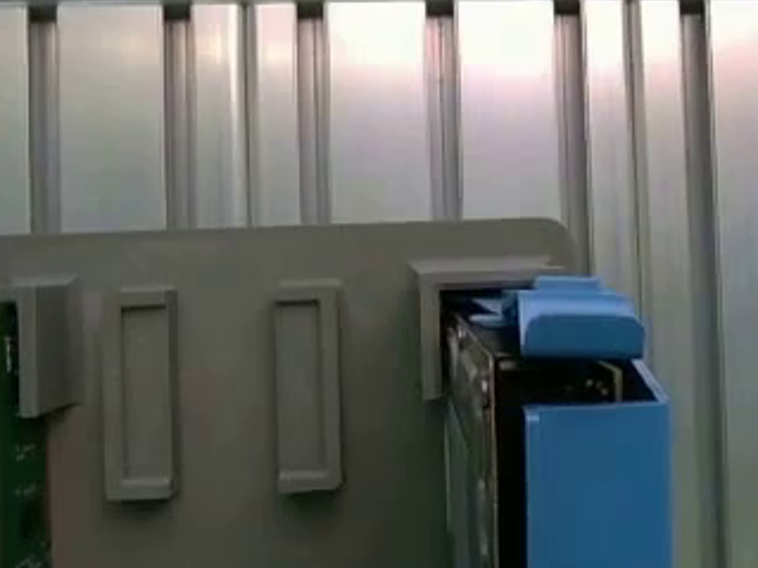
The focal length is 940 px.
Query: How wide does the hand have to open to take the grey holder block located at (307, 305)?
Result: I'd estimate 1.9 cm.
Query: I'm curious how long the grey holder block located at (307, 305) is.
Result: It's about 5.8 cm long.
